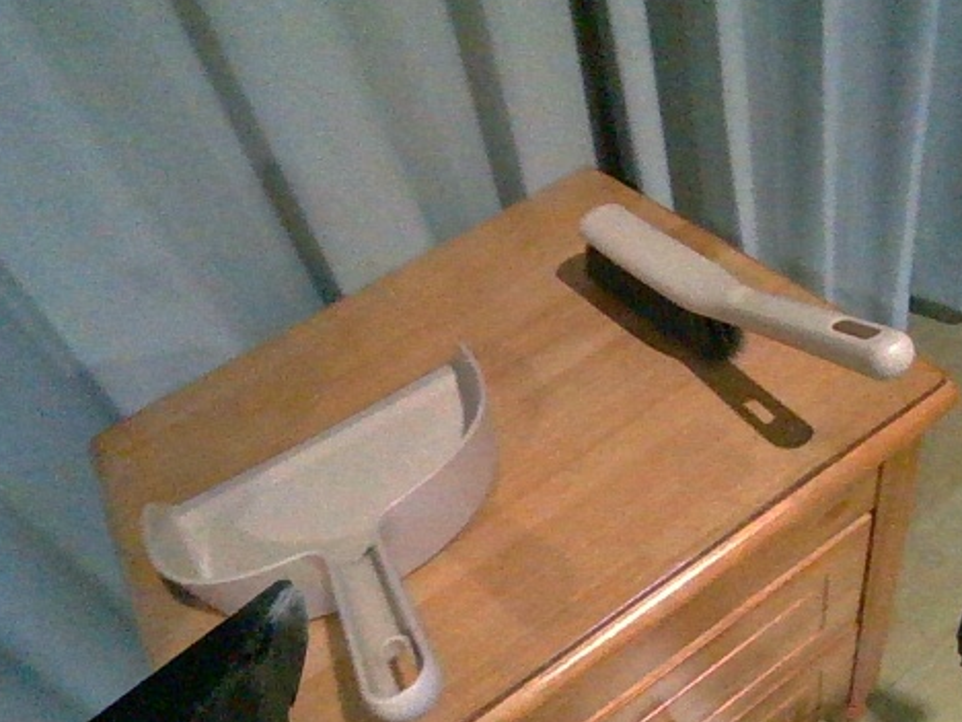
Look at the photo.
Q: If someone slid the dustpan @ (346, 494) over to the brush @ (726, 311), would it travel up or down in the frame?
A: Up
Q: If the robot picked up the dustpan @ (346, 494), would it need to carry it left or right to reach the brush @ (726, 311)?
A: Right
